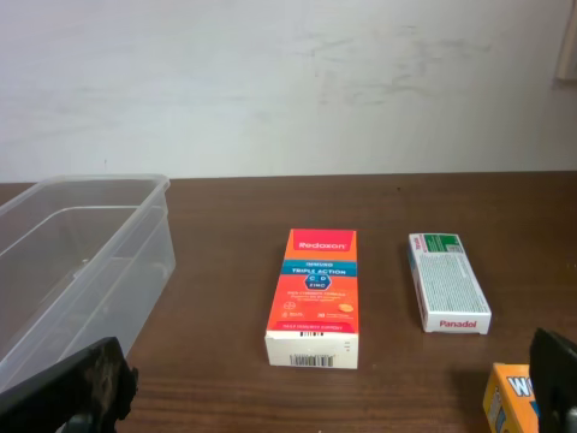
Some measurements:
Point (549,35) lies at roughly 0.50 m from the camera.
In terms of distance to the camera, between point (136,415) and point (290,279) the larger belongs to point (290,279).
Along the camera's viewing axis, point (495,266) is 0.40 m out.
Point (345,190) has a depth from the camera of 0.58 m.
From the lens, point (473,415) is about 0.26 m away.
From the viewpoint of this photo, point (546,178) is 0.58 m away.
